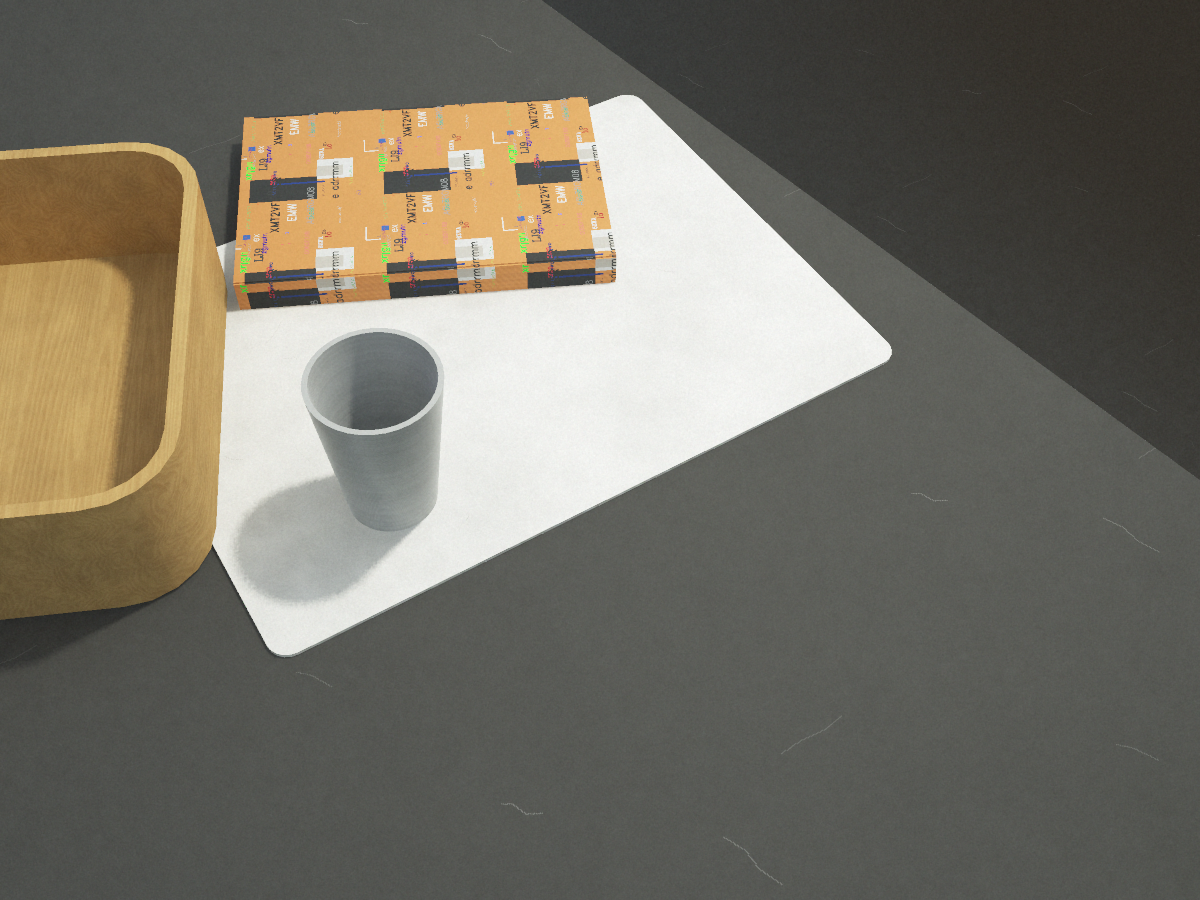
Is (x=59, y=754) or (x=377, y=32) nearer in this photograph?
(x=59, y=754)

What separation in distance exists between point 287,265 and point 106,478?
167 mm

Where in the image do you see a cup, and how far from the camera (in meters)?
(375, 398), 0.702 meters

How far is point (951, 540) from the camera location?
715 mm

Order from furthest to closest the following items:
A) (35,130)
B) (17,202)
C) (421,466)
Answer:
(35,130), (17,202), (421,466)

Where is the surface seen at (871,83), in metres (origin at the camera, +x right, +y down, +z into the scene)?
(0.393, -0.530, 1.942)

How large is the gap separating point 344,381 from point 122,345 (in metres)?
0.182

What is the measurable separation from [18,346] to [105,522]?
213 millimetres

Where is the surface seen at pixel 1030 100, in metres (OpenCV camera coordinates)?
(0.617, -0.501, 1.924)

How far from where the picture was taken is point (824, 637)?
2.222 ft

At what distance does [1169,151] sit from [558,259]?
136.1cm

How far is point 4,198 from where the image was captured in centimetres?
78.5

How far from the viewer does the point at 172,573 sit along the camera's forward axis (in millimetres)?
677

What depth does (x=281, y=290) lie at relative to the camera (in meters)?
0.800

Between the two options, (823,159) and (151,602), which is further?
(823,159)

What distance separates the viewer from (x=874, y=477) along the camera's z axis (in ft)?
2.430

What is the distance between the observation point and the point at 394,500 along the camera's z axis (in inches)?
26.91

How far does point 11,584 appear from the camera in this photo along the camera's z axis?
25.61 inches
